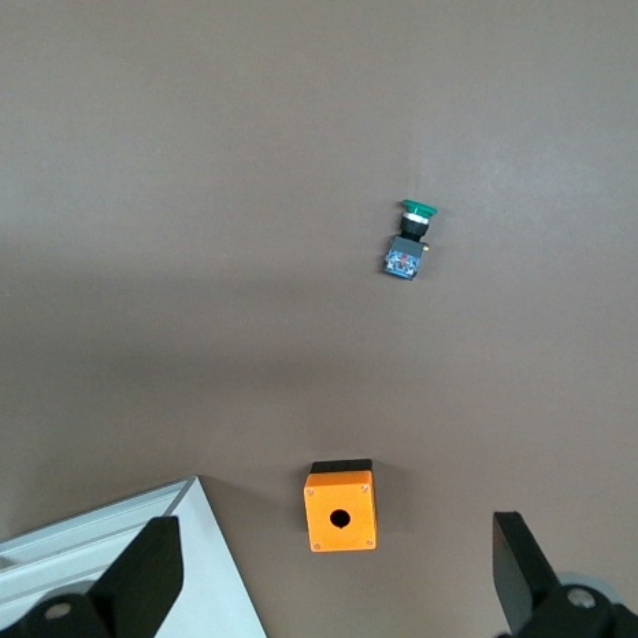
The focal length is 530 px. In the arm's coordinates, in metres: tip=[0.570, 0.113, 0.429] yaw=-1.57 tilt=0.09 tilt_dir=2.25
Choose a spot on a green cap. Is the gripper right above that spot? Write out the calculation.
Green cap: pixel (414, 206)
Going straight down, the gripper lands at: (385, 318)
Gap right in the picture: about 0.031 m
Gap up in the picture: about 0.120 m
Picture right, in the arm's axes = (cos(yaw), sin(yaw)) = (cos(-1.57), sin(-1.57)) = (0.001, -1.000)
Picture up, in the arm's axes = (-sin(yaw), cos(yaw)) = (1.000, 0.001)
Move = gap right * picture right + gap up * picture up = 0.031 * (0.001, -1.000) + 0.120 * (1.000, 0.001) = (0.120, -0.031) m
Goal = tip + move = (0.570, 0.113) + (0.120, -0.031) = (0.690, 0.082) m
Length of the move = sqrt(0.120^2 + (-0.031)^2) = 0.124 m
Lined up (within 0.02 m)? 0.124 >= 0.02, so no
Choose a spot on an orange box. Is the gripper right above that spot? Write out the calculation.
Orange box: pixel (337, 493)
Going straight down, the gripper lands at: (385, 318)
Gap right in the picture: about -0.051 m
Gap up in the picture: about -0.181 m
Picture right, in the arm's axes = (cos(yaw), sin(yaw)) = (cos(-1.57), sin(-1.57)) = (0.001, -1.000)
Picture up, in the arm's axes = (-sin(yaw), cos(yaw)) = (1.000, 0.001)
Move = gap right * picture right + gap up * picture up = -0.051 * (0.001, -1.000) + (-0.181) * (1.000, 0.001) = (-0.181, 0.051) m
Goal = tip + move = (0.570, 0.113) + (-0.181, 0.051) = (0.389, 0.164) m
Length of the move = sqrt((-0.181)^2 + 0.051^2) = 0.188 m
Lined up (within 0.02 m)? 0.188 >= 0.02, so no
